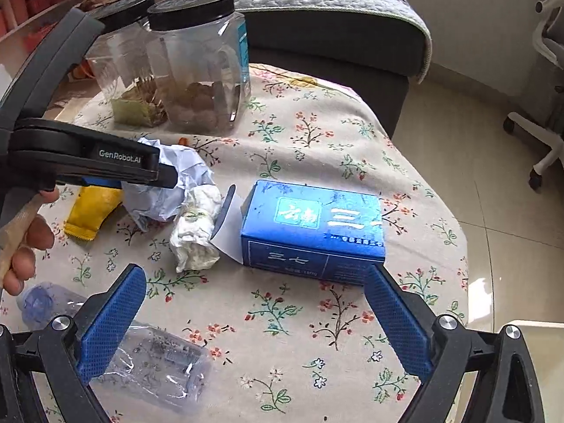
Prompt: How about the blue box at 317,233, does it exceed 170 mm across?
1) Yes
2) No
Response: 2

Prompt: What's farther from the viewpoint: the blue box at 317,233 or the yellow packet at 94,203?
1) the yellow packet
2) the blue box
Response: 1

